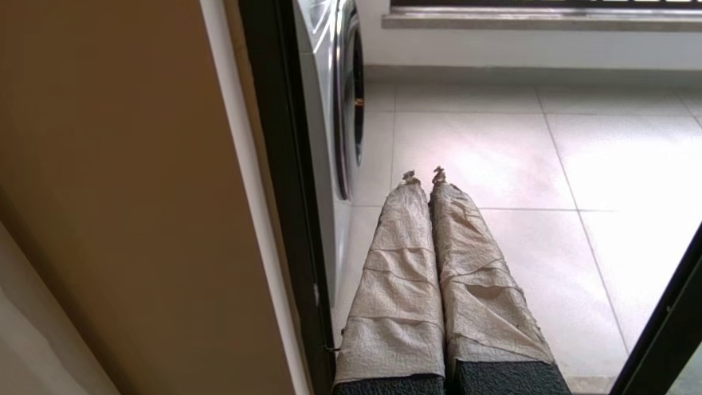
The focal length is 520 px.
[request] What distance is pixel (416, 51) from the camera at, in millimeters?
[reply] It's about 2150 millimeters away.
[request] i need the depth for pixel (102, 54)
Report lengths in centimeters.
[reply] It's roughly 46.7 centimeters from the lens.
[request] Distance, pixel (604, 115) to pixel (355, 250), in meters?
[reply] Roughly 1.151 meters.
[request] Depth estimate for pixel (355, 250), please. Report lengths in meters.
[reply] That's 1.538 meters.
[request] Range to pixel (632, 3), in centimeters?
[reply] Looks like 204.1 centimeters.
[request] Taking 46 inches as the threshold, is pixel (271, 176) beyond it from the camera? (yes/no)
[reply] No
